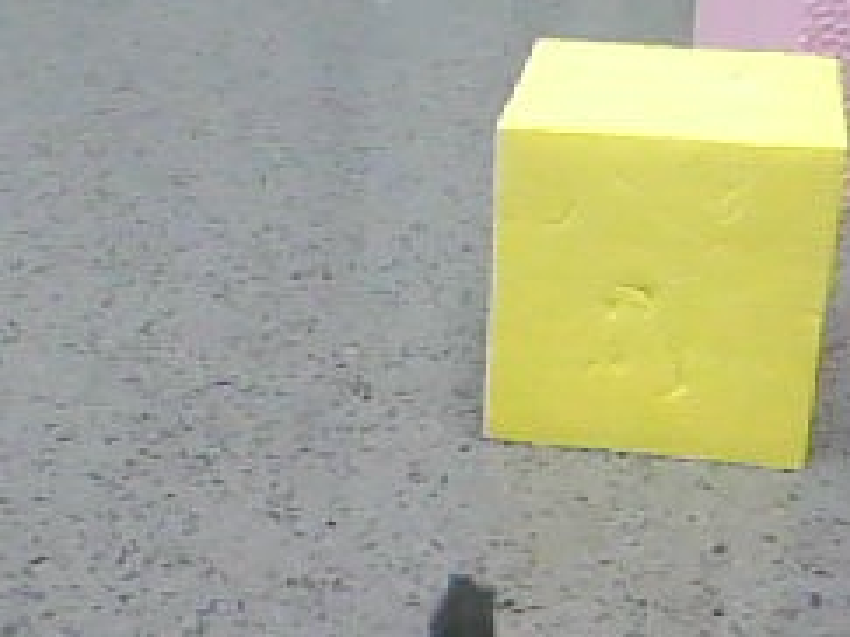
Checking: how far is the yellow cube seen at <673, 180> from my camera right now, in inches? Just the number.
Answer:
11.7
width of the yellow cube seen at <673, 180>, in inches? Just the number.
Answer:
2.3
